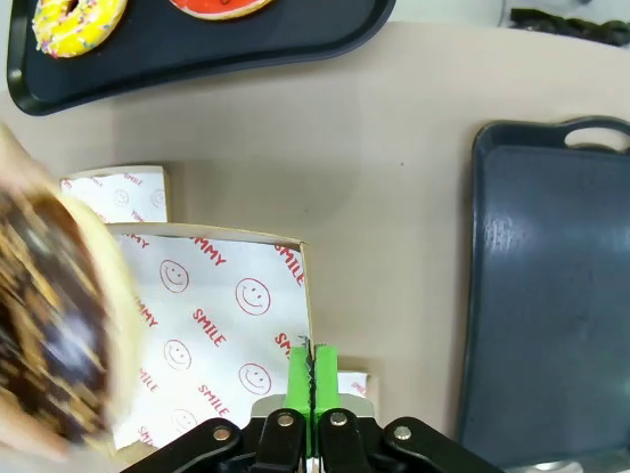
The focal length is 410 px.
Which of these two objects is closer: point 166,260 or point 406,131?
point 166,260

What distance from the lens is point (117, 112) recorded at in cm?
38.9

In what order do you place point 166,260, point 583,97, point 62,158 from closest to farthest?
1. point 166,260
2. point 583,97
3. point 62,158

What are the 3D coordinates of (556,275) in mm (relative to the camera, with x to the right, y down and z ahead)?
(237, 35, 357)

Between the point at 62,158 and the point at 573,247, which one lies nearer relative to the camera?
the point at 573,247

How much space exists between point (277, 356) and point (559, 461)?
434 mm

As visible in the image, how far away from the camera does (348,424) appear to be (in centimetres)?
9.8

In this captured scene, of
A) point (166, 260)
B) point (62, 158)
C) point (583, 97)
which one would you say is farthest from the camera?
point (62, 158)

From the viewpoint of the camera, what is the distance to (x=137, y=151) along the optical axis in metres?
0.391

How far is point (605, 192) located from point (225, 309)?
38.4 cm

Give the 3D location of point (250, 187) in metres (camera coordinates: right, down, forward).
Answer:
(-0.061, -0.046, 0.384)

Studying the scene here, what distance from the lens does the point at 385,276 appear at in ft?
1.250

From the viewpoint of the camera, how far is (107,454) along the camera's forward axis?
44.2 cm

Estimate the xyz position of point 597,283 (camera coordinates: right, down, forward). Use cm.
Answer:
(29.0, 4.4, 35.3)

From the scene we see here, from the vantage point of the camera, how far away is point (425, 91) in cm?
35.7

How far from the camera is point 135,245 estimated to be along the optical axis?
16.8 centimetres

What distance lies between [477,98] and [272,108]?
0.631 ft

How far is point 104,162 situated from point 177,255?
0.302 meters

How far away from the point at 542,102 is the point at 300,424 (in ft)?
1.241

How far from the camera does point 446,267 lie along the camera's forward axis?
374 millimetres

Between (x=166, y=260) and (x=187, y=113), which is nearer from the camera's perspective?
(x=166, y=260)

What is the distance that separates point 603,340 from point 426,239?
23.3 centimetres

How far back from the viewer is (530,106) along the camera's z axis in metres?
0.348
